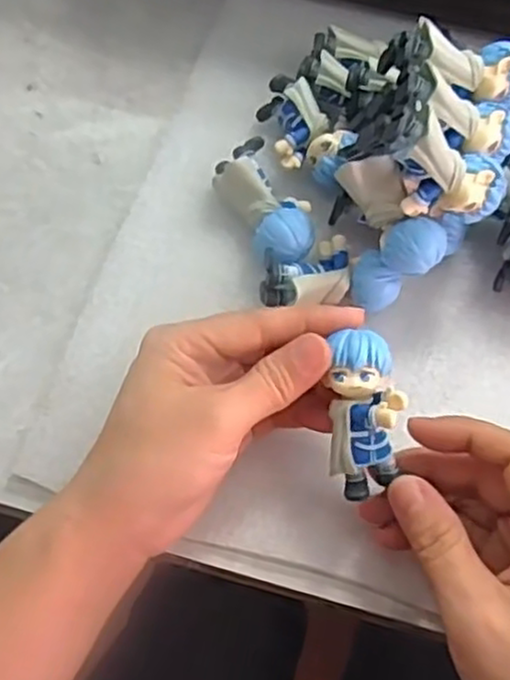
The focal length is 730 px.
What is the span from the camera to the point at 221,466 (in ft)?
0.870

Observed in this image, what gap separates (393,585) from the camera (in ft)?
0.992

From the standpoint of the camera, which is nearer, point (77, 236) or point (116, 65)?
point (77, 236)

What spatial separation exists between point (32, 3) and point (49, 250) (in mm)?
172

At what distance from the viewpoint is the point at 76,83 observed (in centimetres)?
40.1

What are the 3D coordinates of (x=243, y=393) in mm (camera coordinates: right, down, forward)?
(-4, 19, 266)

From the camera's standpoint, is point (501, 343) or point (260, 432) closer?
point (260, 432)

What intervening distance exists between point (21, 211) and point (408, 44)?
20.2 centimetres

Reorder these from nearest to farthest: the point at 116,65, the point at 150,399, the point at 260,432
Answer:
the point at 150,399
the point at 260,432
the point at 116,65

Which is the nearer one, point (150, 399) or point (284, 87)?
point (150, 399)

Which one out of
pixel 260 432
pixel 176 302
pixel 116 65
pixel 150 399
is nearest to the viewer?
pixel 150 399

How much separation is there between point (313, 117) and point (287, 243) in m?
0.070

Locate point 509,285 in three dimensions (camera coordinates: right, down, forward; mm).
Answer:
(121, -26, 352)

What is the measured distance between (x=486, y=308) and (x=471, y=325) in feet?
0.040

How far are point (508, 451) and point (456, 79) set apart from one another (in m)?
0.154

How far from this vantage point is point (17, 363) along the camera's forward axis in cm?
33.2

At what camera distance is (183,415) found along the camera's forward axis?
0.849ft

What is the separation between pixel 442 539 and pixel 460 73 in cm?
18.7

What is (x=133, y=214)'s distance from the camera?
1.172 ft

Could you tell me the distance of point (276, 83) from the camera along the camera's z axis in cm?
36.5

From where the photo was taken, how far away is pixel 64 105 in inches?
15.46

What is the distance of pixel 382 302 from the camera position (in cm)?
33.5

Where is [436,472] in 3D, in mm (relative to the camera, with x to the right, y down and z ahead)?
(71, 52, 292)
